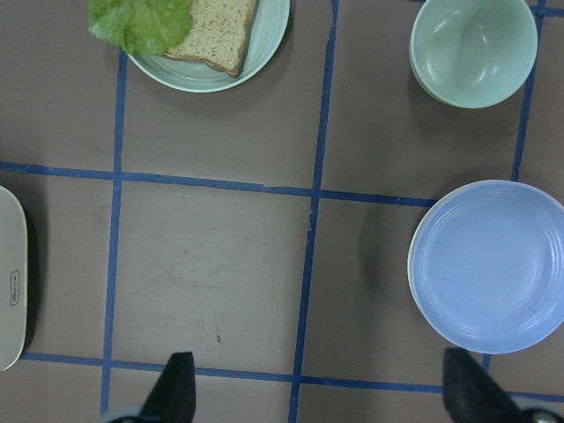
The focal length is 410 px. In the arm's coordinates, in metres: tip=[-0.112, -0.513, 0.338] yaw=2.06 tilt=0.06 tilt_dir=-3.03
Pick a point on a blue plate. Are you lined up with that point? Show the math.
Blue plate: pixel (486, 257)
Spot straight below the gripper: (290, 244)
Error right in the picture ≈ 0.242 m
Error up in the picture ≈ -0.021 m
Picture right, in the arm's axes = (cos(yaw), sin(yaw)) = (cos(2.06), sin(2.06)) = (-0.470, 0.883)
Picture up, in the arm's axes = (-sin(yaw), cos(yaw)) = (-0.883, -0.470)
Move = error right × picture right + error up × picture up = 0.242 × (-0.470, 0.883) + (-0.021) × (-0.883, -0.470) = (-0.095, 0.224) m
Goal = tip + move = (-0.112, -0.513) + (-0.095, 0.224) = (-0.207, -0.289) m
Distance to move = √((-0.095)² + 0.224²) = 0.243 m
Lined up (within 0.02 m)? 0.243 ≥ 0.02, so no
